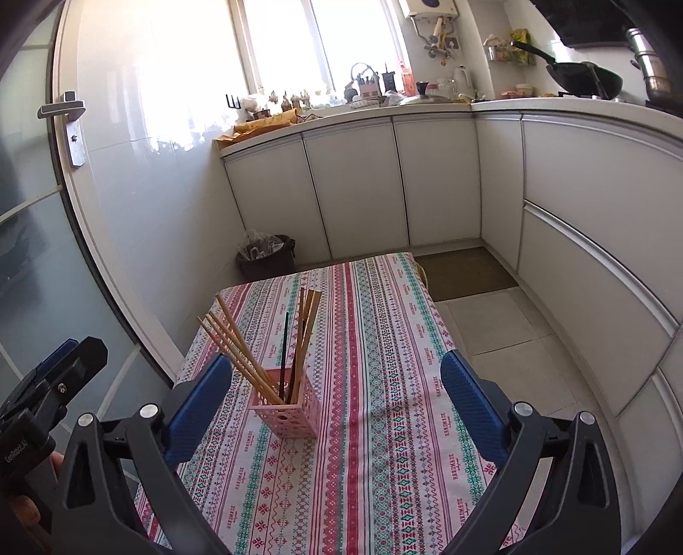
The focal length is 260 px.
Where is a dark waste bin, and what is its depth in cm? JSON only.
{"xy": [276, 264], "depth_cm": 109.3}
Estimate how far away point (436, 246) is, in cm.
128.9
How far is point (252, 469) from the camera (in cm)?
31.4
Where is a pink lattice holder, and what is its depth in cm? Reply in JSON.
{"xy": [288, 421], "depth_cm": 33.0}
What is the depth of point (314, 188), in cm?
115.6
